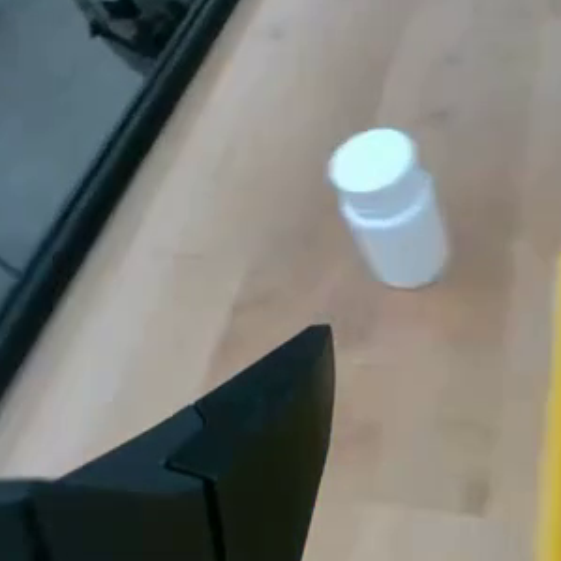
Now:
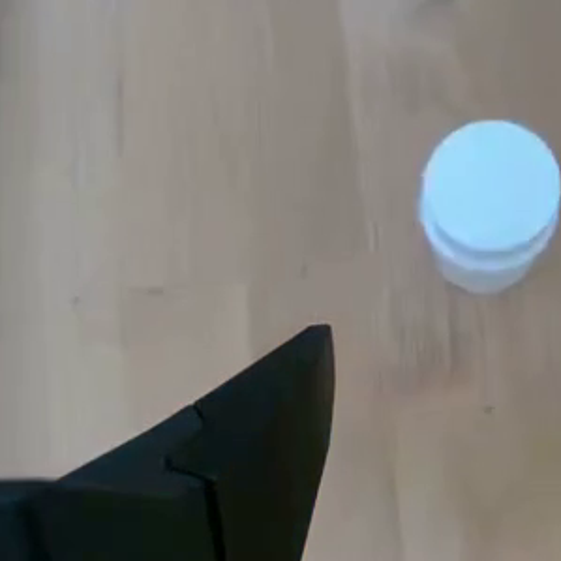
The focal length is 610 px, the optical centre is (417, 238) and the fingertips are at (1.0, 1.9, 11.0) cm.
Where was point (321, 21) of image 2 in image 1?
[361, 119]
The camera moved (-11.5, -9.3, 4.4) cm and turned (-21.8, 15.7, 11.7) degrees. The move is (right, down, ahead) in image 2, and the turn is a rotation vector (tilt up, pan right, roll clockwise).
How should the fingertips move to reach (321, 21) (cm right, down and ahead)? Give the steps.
Same point in image 1: (361, 119)
Lens distortion: small
Corrected for the turn = (361, 119) rotated by (21.8, -15.7, -11.7) degrees = (99, -139)
Parallax in x = 99 − 321 = -222 px
Pixels from centre = 99 − 417 = -318 px
Depth = (focal length × move right − pixels from centre × move ahead) / parallax = (610 × (-11.5) − (-318) × 4.4) / (-222) = (-7015 − (-1399.2)) / (-222) = -5615.8 / (-222) = 25.3 cm
Right of the camera = (x − centre x) × depth / focal length = (321 − 417) × 25.3 / 610 = -4.0 cm
Down from the camera = (y − centre y) × depth / focal length = (21 − 238) × 25.3 / 610 = -9.0 cm
From the fingertips = (right, down, depth) − fingertips = (-4.0, -9.0, 25.3) − (1.0, 1.9, 11.0) = (-5.0, -10.9, 14.3) cm
Between the fingers? no
